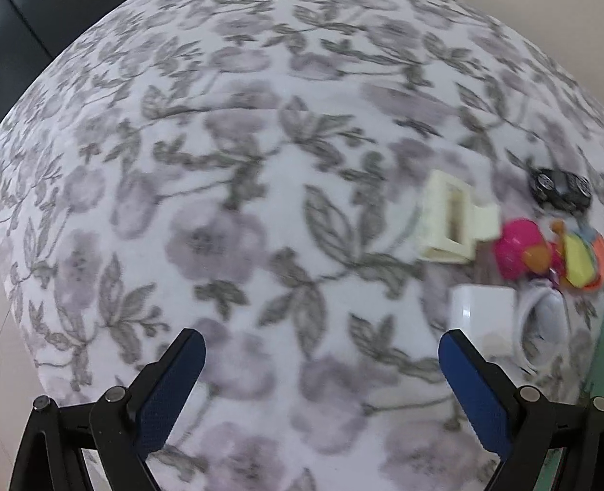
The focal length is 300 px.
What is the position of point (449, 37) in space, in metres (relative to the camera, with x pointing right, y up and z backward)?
(0.164, 0.239, -0.243)

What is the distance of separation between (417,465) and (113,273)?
253 millimetres

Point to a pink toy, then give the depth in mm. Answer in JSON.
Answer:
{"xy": [520, 248], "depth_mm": 145}

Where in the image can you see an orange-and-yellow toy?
[584, 258]

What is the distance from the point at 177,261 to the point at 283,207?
3.23 inches

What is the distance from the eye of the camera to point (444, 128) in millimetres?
203

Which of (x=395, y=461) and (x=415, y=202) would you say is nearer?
(x=395, y=461)

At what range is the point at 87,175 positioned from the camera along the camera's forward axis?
0.22 meters

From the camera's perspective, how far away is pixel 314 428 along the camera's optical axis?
155 millimetres

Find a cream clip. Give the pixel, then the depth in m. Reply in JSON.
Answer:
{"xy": [454, 223], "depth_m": 0.161}

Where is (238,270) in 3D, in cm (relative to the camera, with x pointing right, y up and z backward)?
(-4.1, -1.6, -18.5)

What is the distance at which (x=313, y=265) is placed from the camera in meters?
0.18

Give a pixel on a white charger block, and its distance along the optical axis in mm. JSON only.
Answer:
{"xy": [483, 312], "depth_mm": 143}

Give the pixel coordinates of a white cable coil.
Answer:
(545,327)

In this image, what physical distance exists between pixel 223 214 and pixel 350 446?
172 mm

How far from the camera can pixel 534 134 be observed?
0.20 m

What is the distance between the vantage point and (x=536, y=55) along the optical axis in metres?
0.23

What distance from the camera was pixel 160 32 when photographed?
28.2cm

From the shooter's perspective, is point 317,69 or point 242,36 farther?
point 242,36

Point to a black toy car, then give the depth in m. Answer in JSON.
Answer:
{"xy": [559, 189], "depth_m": 0.165}

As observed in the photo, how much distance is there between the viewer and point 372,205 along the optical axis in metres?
0.19

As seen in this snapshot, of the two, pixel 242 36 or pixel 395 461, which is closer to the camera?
pixel 395 461

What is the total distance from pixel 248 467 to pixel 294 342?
92 millimetres
